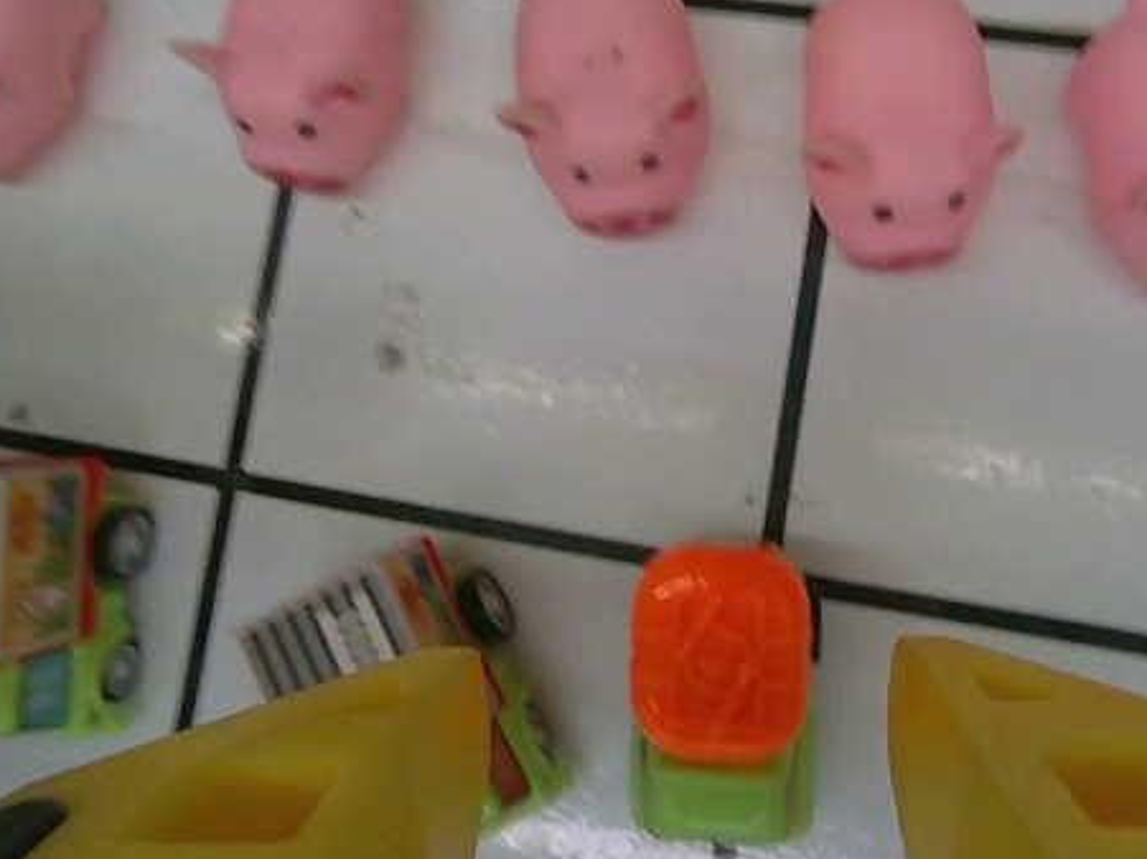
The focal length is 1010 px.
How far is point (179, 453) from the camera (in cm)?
18.7
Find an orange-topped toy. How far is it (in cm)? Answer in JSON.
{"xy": [728, 621], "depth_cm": 13.7}
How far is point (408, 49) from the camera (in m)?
0.189
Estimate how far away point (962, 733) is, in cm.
7.2
